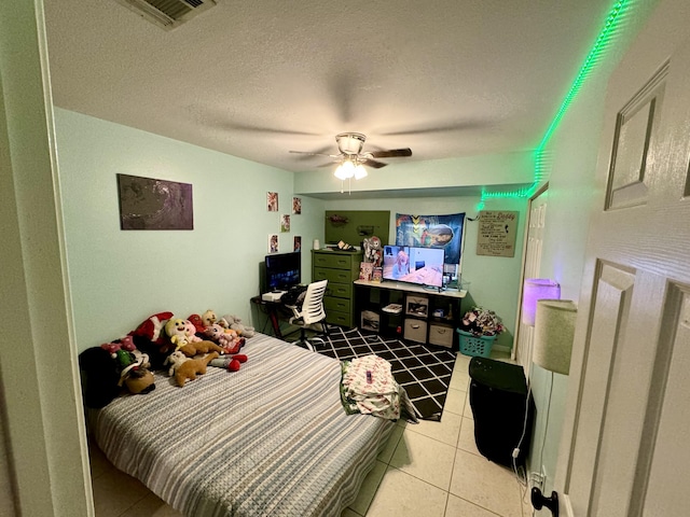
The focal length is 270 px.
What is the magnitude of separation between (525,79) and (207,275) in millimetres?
3071

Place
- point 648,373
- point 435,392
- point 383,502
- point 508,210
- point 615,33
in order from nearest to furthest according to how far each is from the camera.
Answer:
point 648,373 → point 615,33 → point 383,502 → point 435,392 → point 508,210

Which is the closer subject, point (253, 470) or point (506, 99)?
point (253, 470)

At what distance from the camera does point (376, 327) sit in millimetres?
4059

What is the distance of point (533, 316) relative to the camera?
1.44 metres

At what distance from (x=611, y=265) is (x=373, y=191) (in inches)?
121

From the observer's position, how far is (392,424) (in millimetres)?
2018

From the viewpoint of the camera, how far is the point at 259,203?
343 cm

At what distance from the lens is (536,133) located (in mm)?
2146

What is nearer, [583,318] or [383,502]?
[583,318]

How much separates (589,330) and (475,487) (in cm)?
165

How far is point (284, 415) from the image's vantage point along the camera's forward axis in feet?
5.80

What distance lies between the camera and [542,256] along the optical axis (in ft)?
6.37

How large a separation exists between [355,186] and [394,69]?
87.3 inches

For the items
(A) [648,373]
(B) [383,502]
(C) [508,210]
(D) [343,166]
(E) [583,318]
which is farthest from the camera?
(C) [508,210]

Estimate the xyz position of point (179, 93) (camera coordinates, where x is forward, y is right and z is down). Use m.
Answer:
(1.60, -0.99, -0.99)

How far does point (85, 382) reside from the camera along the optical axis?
2.00m

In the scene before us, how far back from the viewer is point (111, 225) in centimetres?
215

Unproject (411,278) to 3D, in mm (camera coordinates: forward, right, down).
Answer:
(3910, 969, 291)

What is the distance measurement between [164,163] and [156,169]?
3.8 inches

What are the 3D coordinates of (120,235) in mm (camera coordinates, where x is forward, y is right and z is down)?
(2211, -1857, -192)

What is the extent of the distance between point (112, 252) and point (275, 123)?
168 centimetres

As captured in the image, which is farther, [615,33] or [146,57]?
[146,57]
